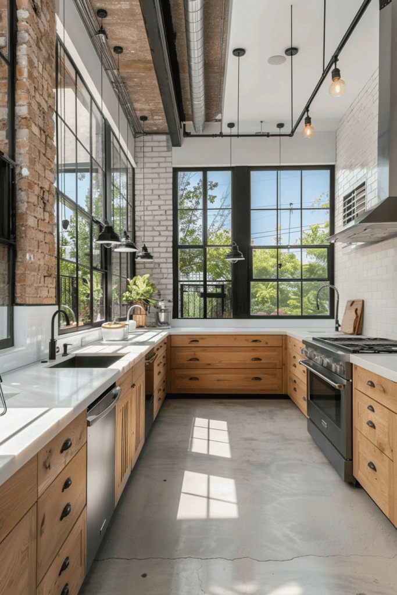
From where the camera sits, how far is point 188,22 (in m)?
3.08

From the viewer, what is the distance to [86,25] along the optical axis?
11.1 feet

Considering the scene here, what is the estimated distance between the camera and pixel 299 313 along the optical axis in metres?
5.53

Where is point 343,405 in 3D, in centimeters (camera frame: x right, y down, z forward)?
(99, 74, 267)

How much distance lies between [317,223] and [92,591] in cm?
500

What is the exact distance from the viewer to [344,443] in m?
2.64

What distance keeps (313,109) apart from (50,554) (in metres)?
5.13

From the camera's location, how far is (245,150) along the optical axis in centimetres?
557

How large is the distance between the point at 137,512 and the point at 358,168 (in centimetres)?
418

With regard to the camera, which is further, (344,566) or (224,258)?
(224,258)

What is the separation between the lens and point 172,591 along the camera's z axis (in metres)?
1.64

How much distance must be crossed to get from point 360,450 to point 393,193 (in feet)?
5.77

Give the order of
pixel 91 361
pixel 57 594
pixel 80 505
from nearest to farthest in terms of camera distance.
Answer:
pixel 57 594 → pixel 80 505 → pixel 91 361

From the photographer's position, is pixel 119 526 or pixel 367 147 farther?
pixel 367 147

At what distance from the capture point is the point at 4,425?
3.81ft

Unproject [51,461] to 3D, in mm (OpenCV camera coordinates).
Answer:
(-464, 517, 1233)

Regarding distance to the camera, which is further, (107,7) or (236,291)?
(236,291)

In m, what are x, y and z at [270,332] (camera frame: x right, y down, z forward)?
(0.90, 0.43, 4.88)

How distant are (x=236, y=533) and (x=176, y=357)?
2941 millimetres

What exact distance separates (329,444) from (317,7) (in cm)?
332

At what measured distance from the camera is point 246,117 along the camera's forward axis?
5000 mm

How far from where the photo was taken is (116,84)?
14.3ft

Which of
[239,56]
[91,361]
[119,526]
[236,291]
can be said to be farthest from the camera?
[236,291]
